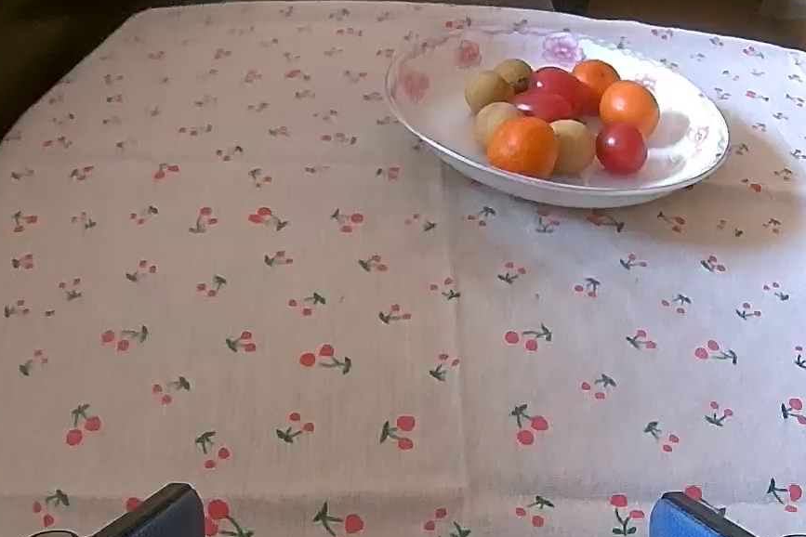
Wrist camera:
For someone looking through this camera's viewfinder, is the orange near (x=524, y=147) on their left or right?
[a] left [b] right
b
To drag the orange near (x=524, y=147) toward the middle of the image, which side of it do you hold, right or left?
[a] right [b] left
b
